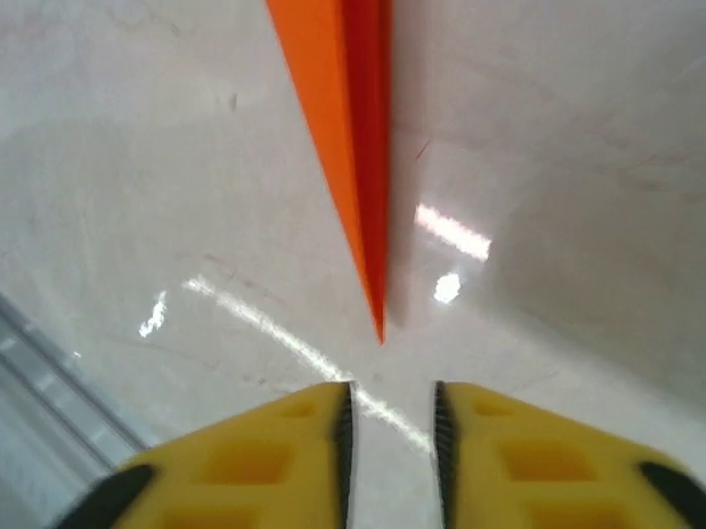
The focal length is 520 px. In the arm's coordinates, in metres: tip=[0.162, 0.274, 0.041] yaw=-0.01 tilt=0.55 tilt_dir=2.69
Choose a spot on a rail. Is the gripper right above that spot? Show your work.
Rail: pixel (20, 356)
Where the gripper would land: (464, 331)
Error right in the image ≈ -0.227 m
Error up in the image ≈ -0.068 m
Image right, in the arm's axes = (cos(yaw), sin(yaw)) = (cos(-0.01), sin(-0.01)) = (1.000, -0.010)
Image up, in the arm's axes = (-sin(yaw), cos(yaw)) = (0.010, 1.000)
Move = error right × image right + error up × image up = -0.227 × (1.000, -0.010) + (-0.068) × (0.010, 1.000) = (-0.228, -0.066) m
New position = tip + move = (0.162, 0.274) + (-0.228, -0.066) = (-0.066, 0.208) m
Length of the move = √((-0.228)² + (-0.066)²) = 0.237 m
Lined up (within 0.02 m)? 0.237 ≥ 0.02, so no
